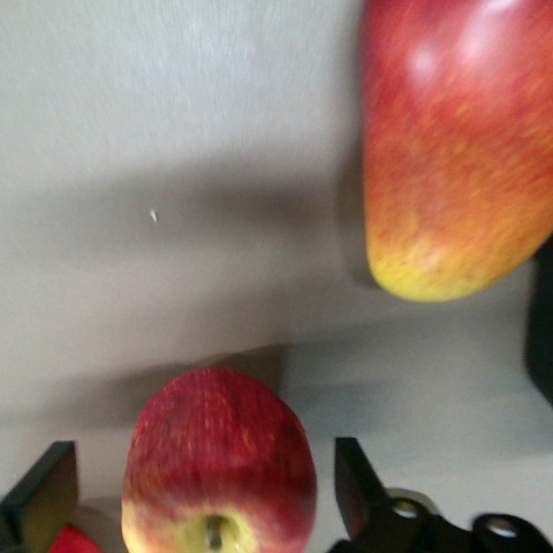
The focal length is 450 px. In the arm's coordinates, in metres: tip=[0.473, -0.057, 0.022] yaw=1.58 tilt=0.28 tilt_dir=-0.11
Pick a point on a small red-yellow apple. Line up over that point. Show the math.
Small red-yellow apple: pixel (219, 461)
Spot straight below the gripper: (208, 450)
Offset right in the picture ≈ 0.006 m
Offset up in the picture ≈ 0.018 m, after correcting for the viewing angle (in raw pixels, the point is below the landing spot)
Picture right, in the arm's axes = (cos(yaw), sin(yaw)) = (cos(1.58), sin(1.58)) = (-0.009, 1.000)
Picture up, in the arm's axes = (-sin(yaw), cos(yaw)) = (-1.000, -0.009)
Move = offset right × picture right + offset up × picture up = 0.006 × (-0.009, 1.000) + 0.018 × (-1.000, -0.009) = (-0.018, 0.006) m
Goal = tip + move = (0.473, -0.057) + (-0.018, 0.006) = (0.455, -0.051) m
Distance to move = √((-0.018)² + 0.006²) = 0.019 m
Lined up before moving (within 0.02 m)? 0.019 < 0.02, so yes
